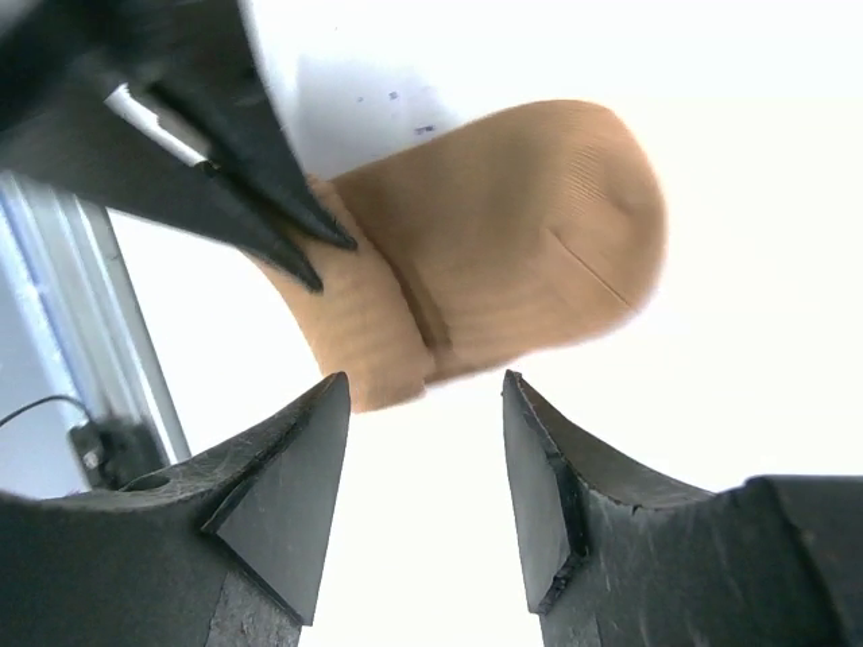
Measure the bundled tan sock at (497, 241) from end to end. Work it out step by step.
Physical size ≈ 12.2 cm
Edge pixels: (294, 315), (657, 184)
Size in the image = √((657 - 294)² + (315 - 184)²) = 386 px
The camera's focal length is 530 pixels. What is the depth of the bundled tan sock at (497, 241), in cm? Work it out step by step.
Depth = focal length × physical size / size in the image = 530 × 12.2 / 386 = 16.8 cm
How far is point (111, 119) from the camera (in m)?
0.091
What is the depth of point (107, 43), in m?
0.085
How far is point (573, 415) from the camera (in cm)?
19.0
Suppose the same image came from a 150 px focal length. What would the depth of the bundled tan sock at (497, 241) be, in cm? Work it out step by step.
Depth = focal length × physical size / size in the image = 150 × 12.2 / 386 = 4.7 cm
